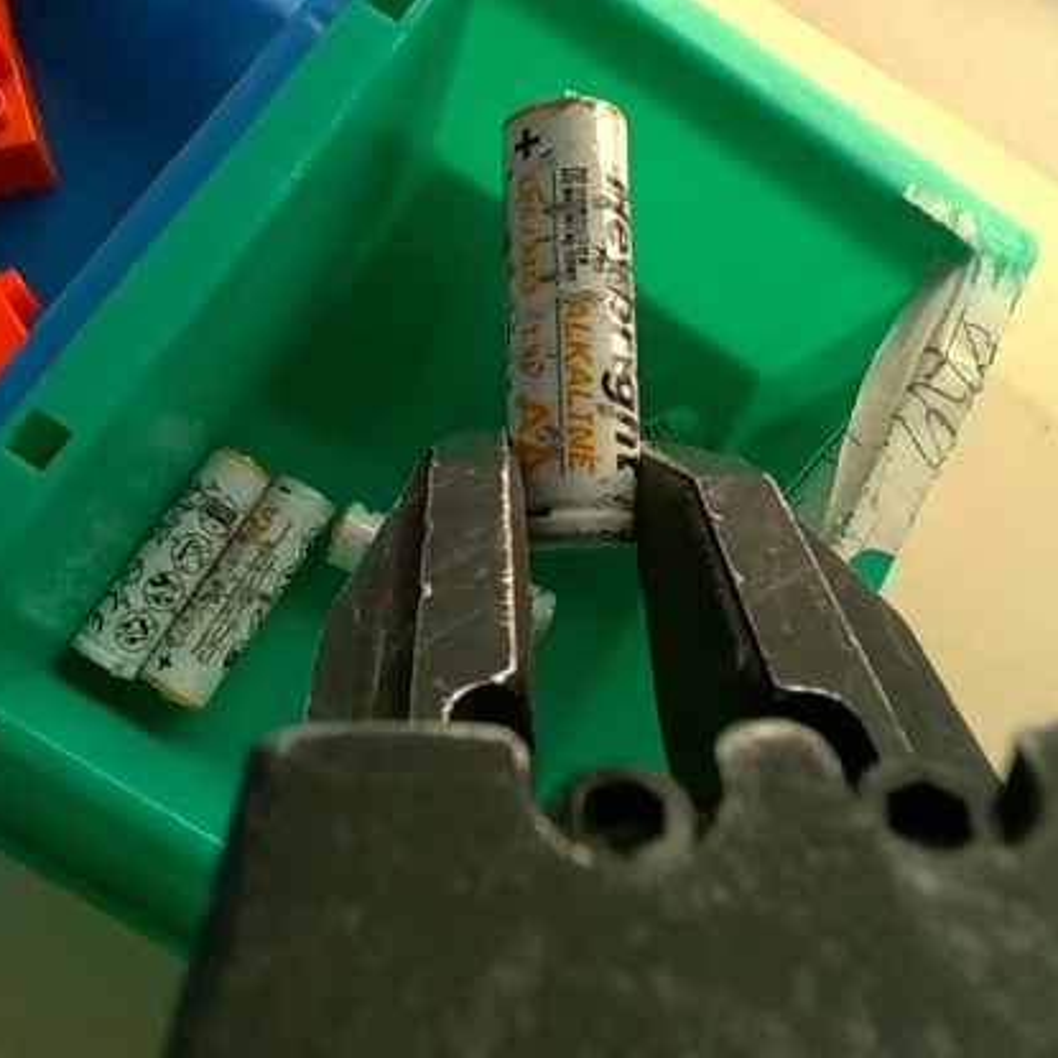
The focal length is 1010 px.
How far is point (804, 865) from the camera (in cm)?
5.0
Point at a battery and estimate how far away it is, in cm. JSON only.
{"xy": [569, 235], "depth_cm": 11.5}
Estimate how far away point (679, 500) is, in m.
0.095
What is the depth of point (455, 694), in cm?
6.3
